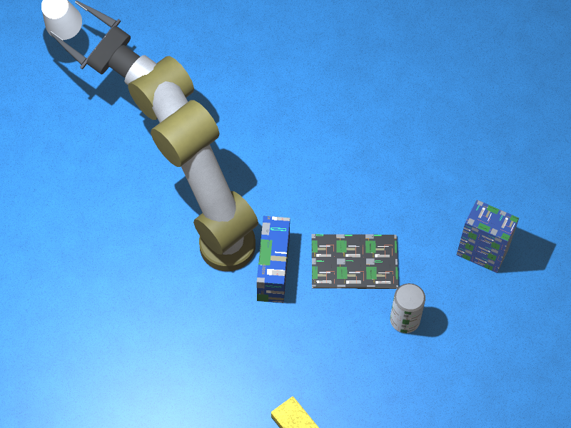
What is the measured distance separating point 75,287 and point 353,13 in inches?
38.54

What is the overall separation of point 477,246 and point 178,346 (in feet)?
2.247

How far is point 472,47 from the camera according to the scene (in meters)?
3.268

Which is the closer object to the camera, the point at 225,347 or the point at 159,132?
the point at 159,132

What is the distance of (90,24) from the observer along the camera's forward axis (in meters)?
3.291

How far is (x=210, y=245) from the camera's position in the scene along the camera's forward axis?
2912 millimetres

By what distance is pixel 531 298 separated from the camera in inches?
116.29

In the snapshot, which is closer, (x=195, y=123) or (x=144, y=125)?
(x=195, y=123)

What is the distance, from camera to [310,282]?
2968 millimetres

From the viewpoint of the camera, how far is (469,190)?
3.081 m

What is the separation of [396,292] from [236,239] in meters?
0.361

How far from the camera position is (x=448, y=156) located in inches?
122.93

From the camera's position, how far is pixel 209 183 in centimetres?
278.5

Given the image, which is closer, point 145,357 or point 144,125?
point 145,357

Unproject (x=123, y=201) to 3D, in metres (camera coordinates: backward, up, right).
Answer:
(-3.060, 0.029, -0.371)

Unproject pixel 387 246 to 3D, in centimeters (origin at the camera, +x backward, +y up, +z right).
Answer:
(-300.0, -7.3, 22.8)

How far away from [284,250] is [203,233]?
7.00 inches
